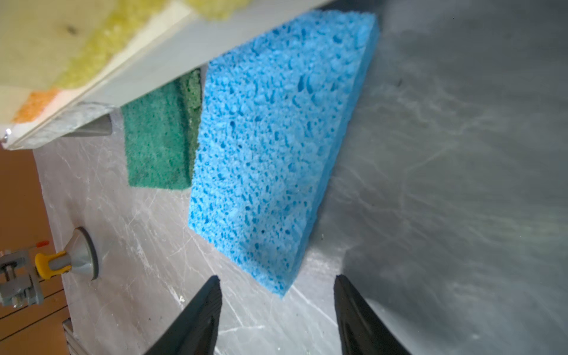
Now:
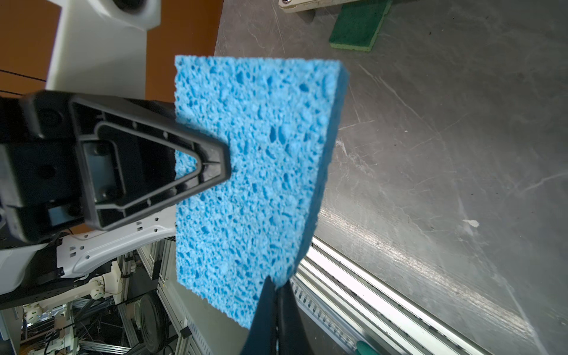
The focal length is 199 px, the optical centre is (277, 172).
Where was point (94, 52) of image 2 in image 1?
out of view
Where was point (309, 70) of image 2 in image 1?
moved
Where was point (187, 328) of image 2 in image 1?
out of view
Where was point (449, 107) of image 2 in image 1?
[406, 321]
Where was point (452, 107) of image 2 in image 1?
[414, 323]
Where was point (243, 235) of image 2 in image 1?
moved
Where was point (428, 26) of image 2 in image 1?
hidden
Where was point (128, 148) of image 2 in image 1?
moved
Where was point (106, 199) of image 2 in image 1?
moved
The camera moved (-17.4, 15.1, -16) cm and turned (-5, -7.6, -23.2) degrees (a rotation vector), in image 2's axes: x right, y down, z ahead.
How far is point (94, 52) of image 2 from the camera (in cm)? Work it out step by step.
Same point in image 1: out of view, so can't triangulate
Depth by eye ≈ 11.1 cm
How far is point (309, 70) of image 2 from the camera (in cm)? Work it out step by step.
Same point in image 1: it moved, so can't triangulate
Depth by eye ≈ 6.5 cm
